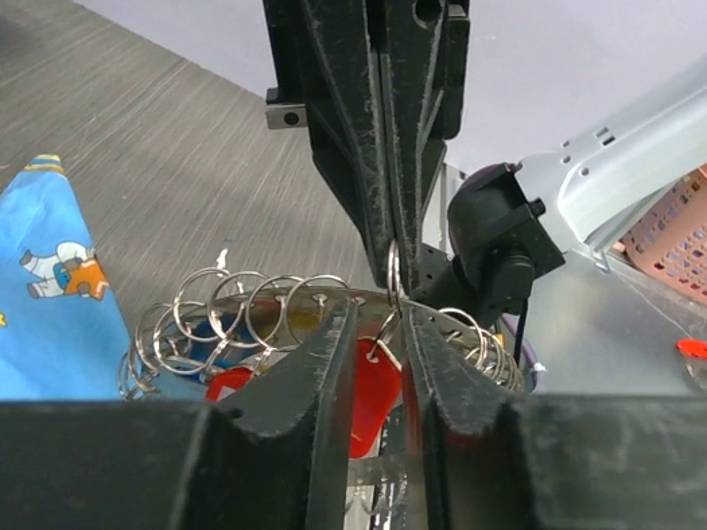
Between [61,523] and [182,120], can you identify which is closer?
[61,523]

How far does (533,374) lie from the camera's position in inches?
19.17

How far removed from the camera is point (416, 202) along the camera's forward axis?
0.15 metres

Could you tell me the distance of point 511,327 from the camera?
500mm

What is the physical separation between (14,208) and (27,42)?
24.4 centimetres

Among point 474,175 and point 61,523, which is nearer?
point 61,523

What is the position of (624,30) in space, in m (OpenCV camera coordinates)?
(0.310, -0.269, 0.578)

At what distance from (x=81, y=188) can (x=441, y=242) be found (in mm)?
349

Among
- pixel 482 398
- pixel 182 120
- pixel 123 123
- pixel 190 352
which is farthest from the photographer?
pixel 182 120

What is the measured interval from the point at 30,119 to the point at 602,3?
58.1cm

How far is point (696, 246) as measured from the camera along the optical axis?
697mm

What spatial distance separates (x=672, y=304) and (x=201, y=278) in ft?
2.16

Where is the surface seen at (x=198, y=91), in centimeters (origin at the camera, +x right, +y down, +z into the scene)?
(-16.8, -18.9, 58.0)

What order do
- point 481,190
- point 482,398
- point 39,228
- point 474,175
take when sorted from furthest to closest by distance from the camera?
point 474,175 → point 481,190 → point 39,228 → point 482,398

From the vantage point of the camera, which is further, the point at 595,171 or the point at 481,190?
the point at 481,190

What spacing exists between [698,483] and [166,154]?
50.2 centimetres

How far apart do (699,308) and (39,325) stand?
0.83 metres

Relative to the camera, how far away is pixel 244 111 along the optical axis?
0.59m

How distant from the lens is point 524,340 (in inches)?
20.18

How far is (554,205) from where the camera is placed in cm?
35.4

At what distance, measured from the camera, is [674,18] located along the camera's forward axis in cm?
56.2

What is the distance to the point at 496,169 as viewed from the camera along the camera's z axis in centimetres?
39.7

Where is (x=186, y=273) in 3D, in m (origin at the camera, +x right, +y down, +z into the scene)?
(-0.123, 0.006, 0.399)
